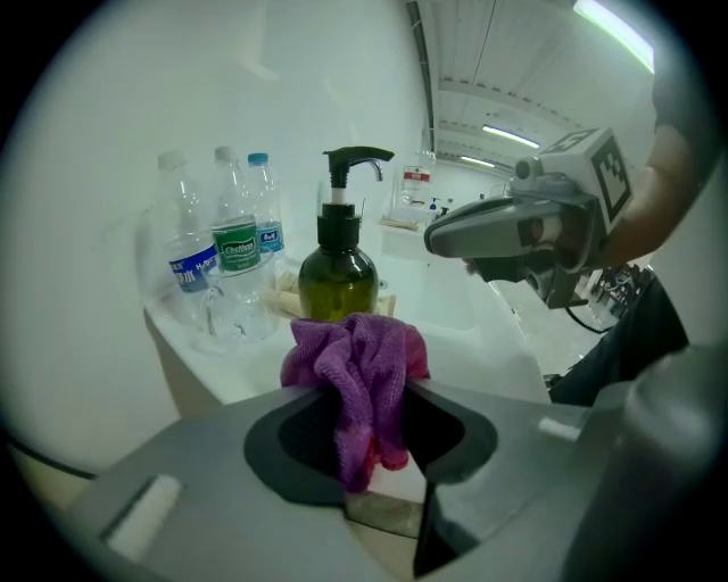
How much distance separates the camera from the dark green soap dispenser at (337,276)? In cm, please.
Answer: 10.6 centimetres
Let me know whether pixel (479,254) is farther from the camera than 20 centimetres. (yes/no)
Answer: No
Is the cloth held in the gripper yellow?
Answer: No, the cloth is not yellow.
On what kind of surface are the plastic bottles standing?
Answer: A white sink countertop
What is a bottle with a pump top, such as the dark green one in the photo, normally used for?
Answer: It is normally used to dispense liquid, such as soap, by pressing the pump.
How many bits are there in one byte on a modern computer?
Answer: Eight bits
